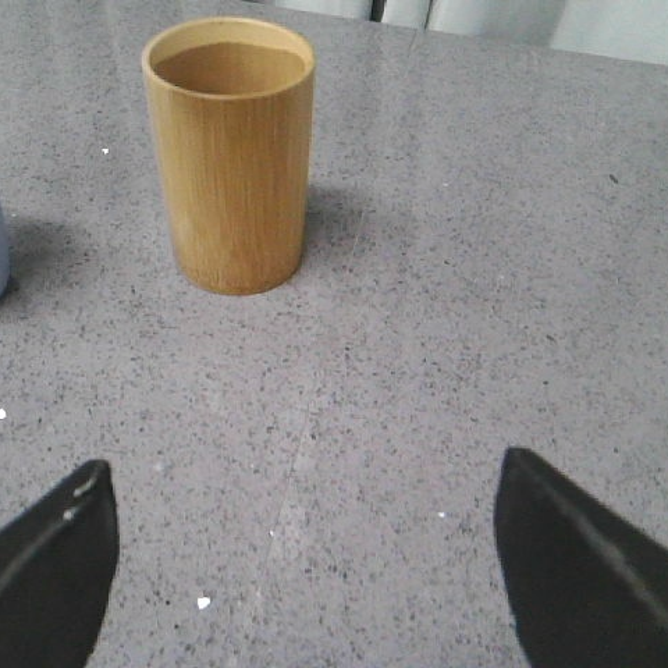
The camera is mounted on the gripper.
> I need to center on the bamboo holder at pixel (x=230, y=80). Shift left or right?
left
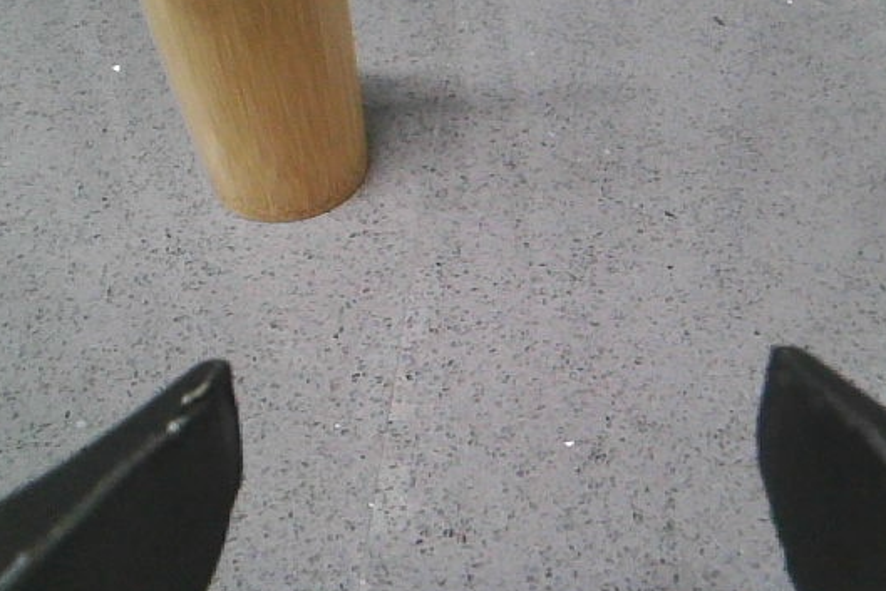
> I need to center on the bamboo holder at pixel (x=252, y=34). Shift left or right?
left
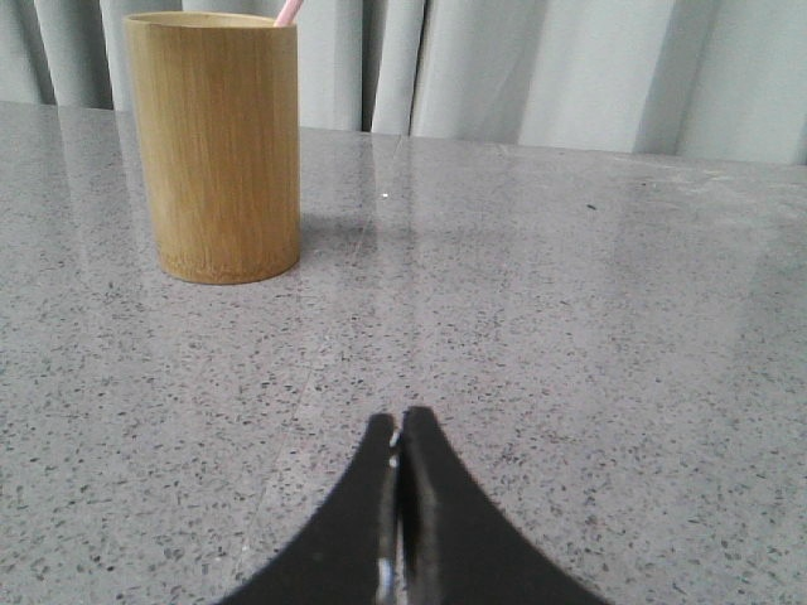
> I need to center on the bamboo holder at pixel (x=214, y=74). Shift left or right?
left
